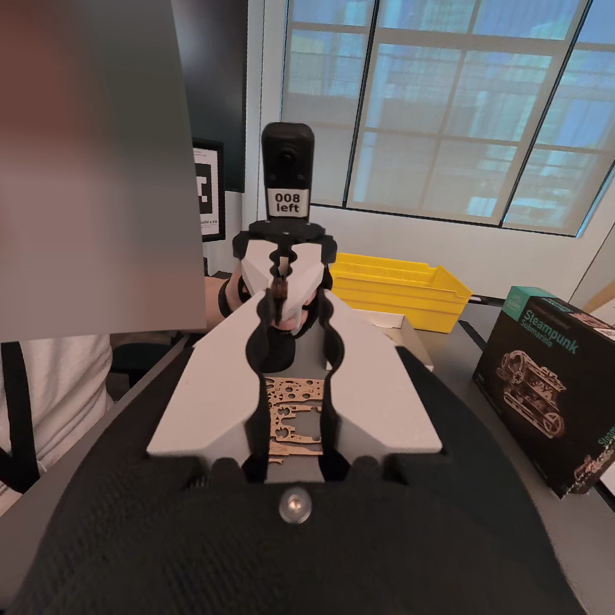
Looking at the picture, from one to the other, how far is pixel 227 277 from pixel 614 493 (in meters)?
2.749

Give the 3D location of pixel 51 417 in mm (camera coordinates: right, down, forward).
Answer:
(-276, 118, 285)

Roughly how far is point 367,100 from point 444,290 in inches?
105.68

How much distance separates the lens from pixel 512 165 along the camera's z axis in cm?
261.2

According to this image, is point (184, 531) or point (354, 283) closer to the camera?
point (184, 531)

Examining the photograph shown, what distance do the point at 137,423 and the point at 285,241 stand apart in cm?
20.3

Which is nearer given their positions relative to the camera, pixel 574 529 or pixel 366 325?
pixel 366 325

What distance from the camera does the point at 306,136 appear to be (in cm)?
22.8

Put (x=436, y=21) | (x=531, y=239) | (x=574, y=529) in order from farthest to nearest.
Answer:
1. (x=531, y=239)
2. (x=436, y=21)
3. (x=574, y=529)

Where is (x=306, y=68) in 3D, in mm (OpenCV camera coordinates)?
(-14, -2102, 2470)

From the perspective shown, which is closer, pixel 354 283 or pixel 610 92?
pixel 354 283

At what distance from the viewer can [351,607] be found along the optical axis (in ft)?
0.126

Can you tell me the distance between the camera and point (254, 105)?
99.10 inches

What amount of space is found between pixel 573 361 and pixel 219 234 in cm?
98.7

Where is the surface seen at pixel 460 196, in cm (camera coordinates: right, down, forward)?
(148.9, -108.2, 274.9)

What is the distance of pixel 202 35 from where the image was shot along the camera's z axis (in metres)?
1.204

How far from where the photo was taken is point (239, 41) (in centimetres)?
120.0

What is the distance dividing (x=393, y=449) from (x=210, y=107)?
64.91 inches

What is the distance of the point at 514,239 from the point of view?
2.767 meters

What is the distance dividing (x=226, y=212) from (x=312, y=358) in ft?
8.847

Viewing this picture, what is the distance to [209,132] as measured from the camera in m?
1.345

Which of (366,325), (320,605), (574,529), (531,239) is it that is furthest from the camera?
(531,239)

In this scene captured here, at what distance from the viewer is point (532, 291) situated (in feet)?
1.270
